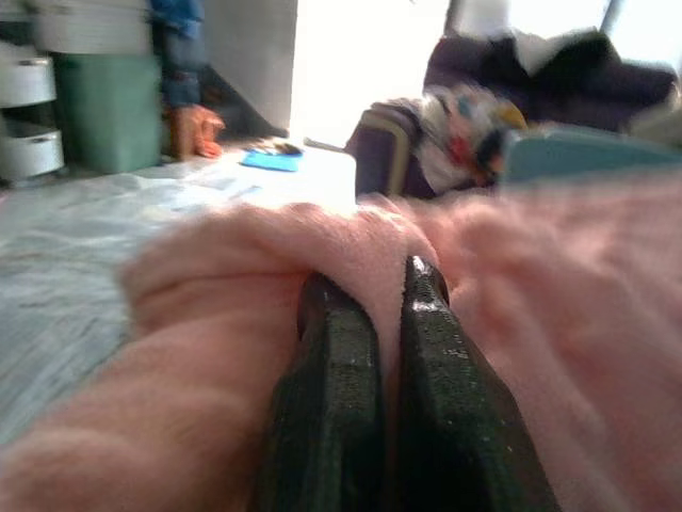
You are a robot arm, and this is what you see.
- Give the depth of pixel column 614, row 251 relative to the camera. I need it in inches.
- Its depth is about 5 inches.
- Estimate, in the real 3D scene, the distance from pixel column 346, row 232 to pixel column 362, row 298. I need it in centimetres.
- ~2 centimetres
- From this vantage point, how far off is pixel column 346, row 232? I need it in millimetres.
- Estimated at 88 millimetres.
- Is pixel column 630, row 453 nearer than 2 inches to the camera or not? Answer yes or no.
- No
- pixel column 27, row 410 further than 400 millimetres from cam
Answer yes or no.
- Yes
